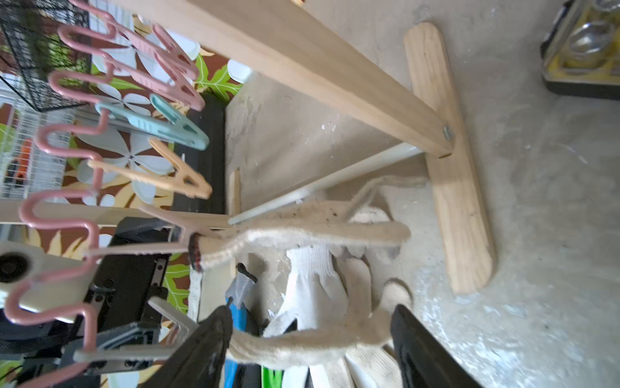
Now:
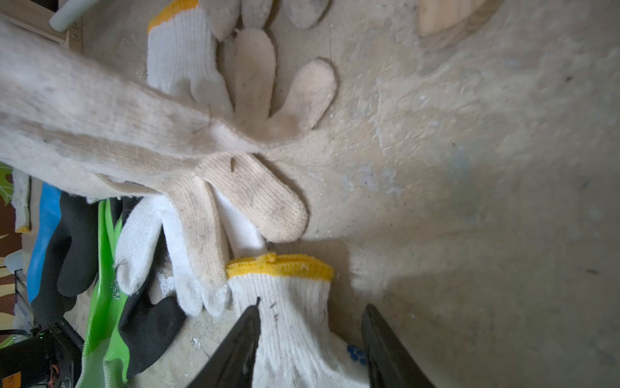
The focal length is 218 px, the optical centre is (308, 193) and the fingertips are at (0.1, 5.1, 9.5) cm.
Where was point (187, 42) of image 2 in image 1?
[315, 253]
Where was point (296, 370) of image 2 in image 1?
out of view
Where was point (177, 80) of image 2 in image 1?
[311, 273]
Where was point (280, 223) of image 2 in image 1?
[392, 383]
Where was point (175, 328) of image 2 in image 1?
out of view
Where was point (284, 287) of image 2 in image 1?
out of view
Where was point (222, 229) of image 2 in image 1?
[353, 381]
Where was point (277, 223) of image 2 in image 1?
[390, 383]
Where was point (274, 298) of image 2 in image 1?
out of view
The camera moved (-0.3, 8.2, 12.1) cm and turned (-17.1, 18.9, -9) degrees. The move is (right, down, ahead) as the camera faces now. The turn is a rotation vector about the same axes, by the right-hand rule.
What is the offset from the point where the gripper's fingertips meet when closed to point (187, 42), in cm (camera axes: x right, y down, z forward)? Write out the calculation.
In image 1: (315, 253)
Lens distortion: small, but non-square pixels can throw off triangulation
Depth ≈ 15.4 cm
Right of the camera ≈ -8.6 cm
Down from the camera ≈ -9.9 cm
Offset = (right, down, depth) - fingertips = (-8.6, -9.9, 15.4) - (0.1, 5.1, 9.5) = (-8.7, -15.0, 5.9) cm
Between the fingers? no
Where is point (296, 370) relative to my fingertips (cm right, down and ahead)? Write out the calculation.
In image 1: out of view, so can't triangulate
Depth ≈ 9.8 cm
Right of the camera ≈ -0.5 cm
Down from the camera ≈ 7.4 cm
Offset = (right, down, depth) - fingertips = (-0.5, 7.4, 9.8) - (0.1, 5.1, 9.5) = (-0.6, 2.3, 0.3) cm
Between the fingers? no
